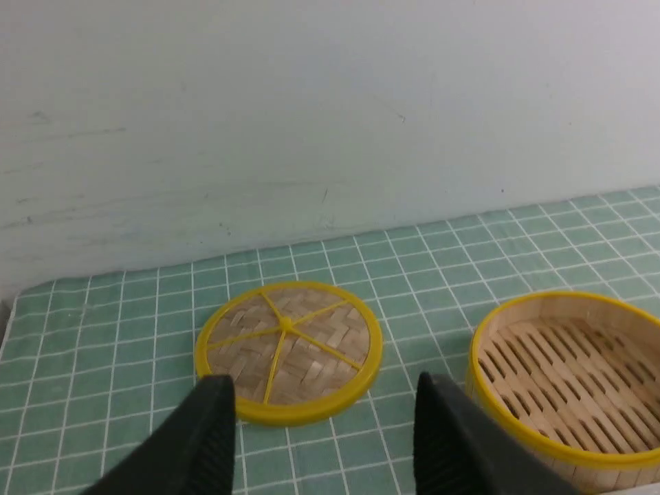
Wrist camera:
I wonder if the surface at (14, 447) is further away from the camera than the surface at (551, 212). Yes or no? no
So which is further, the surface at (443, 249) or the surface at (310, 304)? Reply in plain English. Of the surface at (443, 249) and the surface at (310, 304), the more distant from the viewpoint is the surface at (443, 249).
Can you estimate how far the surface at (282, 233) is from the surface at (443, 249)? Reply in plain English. Taking depth into account, the surface at (443, 249) and the surface at (282, 233) are 23.4 centimeters apart.
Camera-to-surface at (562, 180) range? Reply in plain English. From where the picture was taken, the surface at (562, 180) is about 95.3 centimeters away.
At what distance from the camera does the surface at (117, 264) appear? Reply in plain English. Along the camera's viewing axis, the surface at (117, 264) is 86.6 centimeters out.
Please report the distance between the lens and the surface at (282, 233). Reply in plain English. Measured from the camera, the surface at (282, 233) is 89.7 centimeters away.
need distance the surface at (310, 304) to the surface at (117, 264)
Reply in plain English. The segment joining the surface at (310, 304) and the surface at (117, 264) has a length of 29.4 centimeters.
